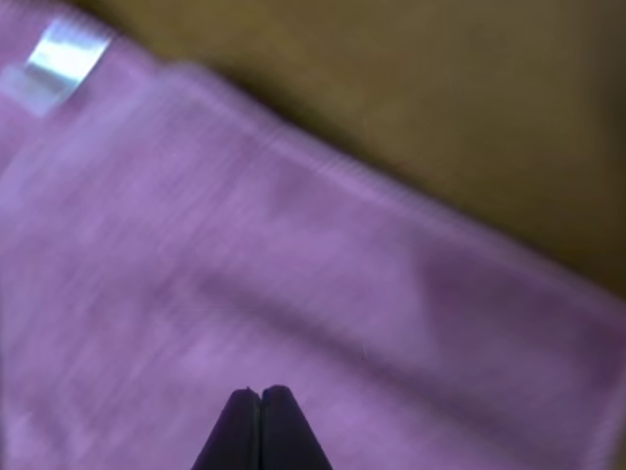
> Need depth of point (499, 278) from the camera. [centimeters] A rough figure will do.
19 centimetres.
> For this image, determine the depth of point (241, 454). [centimeters] A rough figure will do.
7 centimetres or so.
> Distance of point (173, 297) from the lens (centimeters)? A rough figure will do.
Roughly 19 centimetres.
> Kindly provide the distance between point (618, 26) and point (241, 454). [centimeters] A rough figure will do.
Around 21 centimetres.
> Looking at this photo, what's the depth of point (139, 262) (centimeters)? A rough figure will do.
Roughly 19 centimetres.
> What distance separates point (618, 26) from the camera (centimeters)? A rough figure will do.
Its depth is about 20 centimetres.
